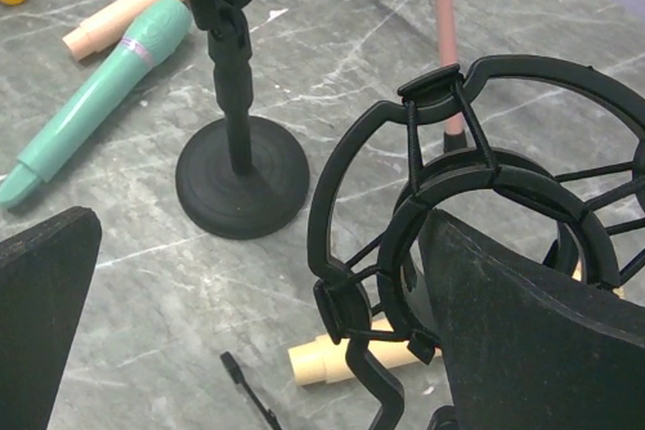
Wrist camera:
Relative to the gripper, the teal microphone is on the left.
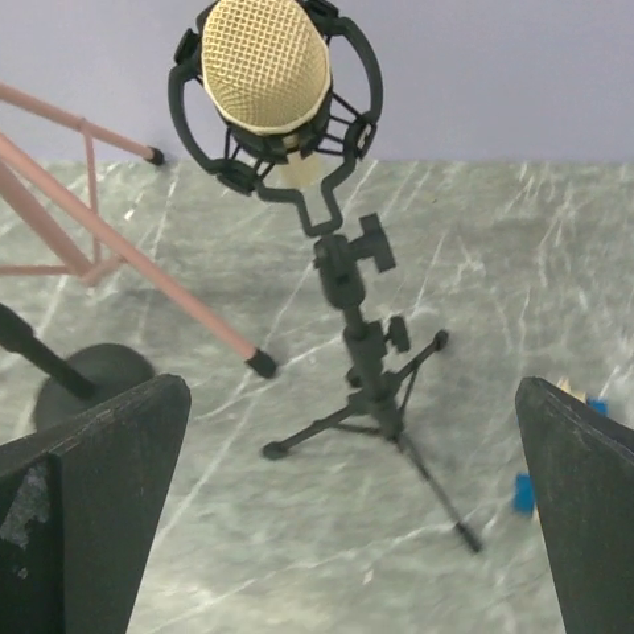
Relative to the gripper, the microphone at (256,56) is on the left.
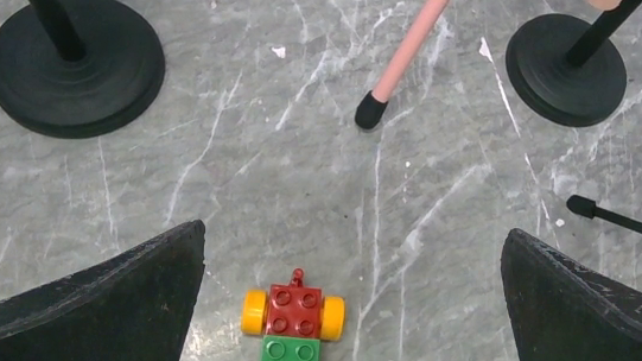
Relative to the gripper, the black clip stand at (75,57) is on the left.
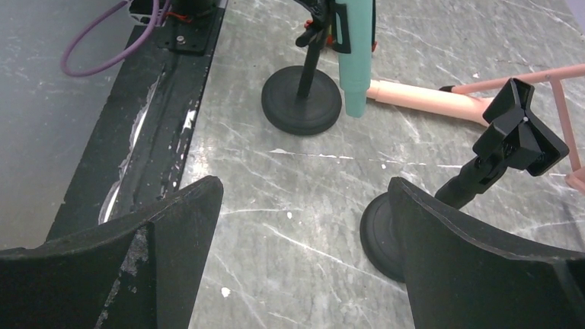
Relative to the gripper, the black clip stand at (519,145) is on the right.
